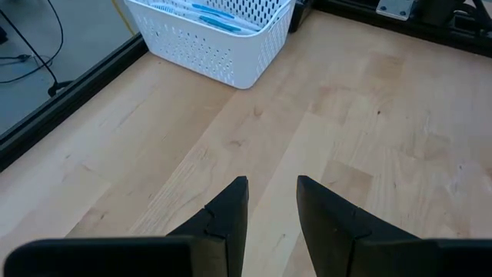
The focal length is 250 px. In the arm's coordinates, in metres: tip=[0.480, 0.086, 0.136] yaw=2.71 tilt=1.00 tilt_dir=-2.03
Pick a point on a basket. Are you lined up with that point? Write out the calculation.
Basket: pixel (229, 57)
Spot straight below the gripper: (253, 255)
Gap right in the picture ≈ -0.028 m
Gap up in the picture ≈ 0.194 m
Picture right, in the arm's axes = (cos(yaw), sin(yaw)) = (cos(2.71), sin(2.71)) = (-0.908, 0.418)
Picture up, in the arm's axes = (-sin(yaw), cos(yaw)) = (-0.418, -0.908)
Move = gap right × picture right + gap up × picture up = -0.028 × (-0.908, 0.418) + 0.194 × (-0.418, -0.908) = (-0.056, -0.188) m
Goal = tip + move = (0.480, 0.086) + (-0.056, -0.188) = (0.424, -0.102) m
Length of the move = √((-0.056)² + (-0.188)²) = 0.196 m
Lined up (within 0.02 m)? 0.196 ≥ 0.02, so no
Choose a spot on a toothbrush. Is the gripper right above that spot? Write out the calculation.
Toothbrush: pixel (236, 20)
Spot straight below the gripper: (253, 255)
Gap right in the picture ≈ -0.023 m
Gap up in the picture ≈ 0.301 m
Picture right, in the arm's axes = (cos(yaw), sin(yaw)) = (cos(2.71), sin(2.71)) = (-0.908, 0.418)
Picture up, in the arm's axes = (-sin(yaw), cos(yaw)) = (-0.418, -0.908)
Move = gap right × picture right + gap up × picture up = -0.023 × (-0.908, 0.418) + 0.301 × (-0.418, -0.908) = (-0.105, -0.283) m
Goal = tip + move = (0.480, 0.086) + (-0.105, -0.283) = (0.375, -0.197) m
Length of the move = √((-0.105)² + (-0.283)²) = 0.302 m
Lined up (within 0.02 m)? 0.302 ≥ 0.02, so no
